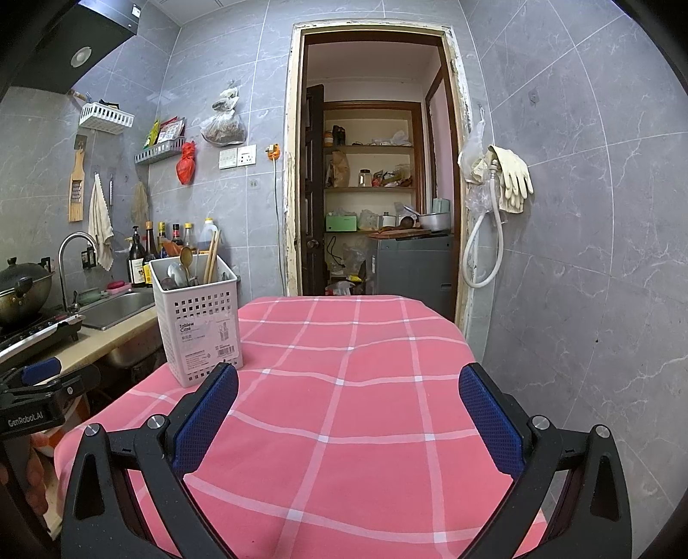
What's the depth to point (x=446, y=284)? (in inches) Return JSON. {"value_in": 55.4}
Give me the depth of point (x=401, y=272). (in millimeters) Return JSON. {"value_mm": 1394}
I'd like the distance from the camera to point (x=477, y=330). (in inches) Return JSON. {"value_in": 40.9}
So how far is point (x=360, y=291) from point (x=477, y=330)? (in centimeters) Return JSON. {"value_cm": 113.8}
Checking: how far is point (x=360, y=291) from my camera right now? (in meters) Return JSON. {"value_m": 2.070}
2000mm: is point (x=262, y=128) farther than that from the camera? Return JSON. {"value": false}
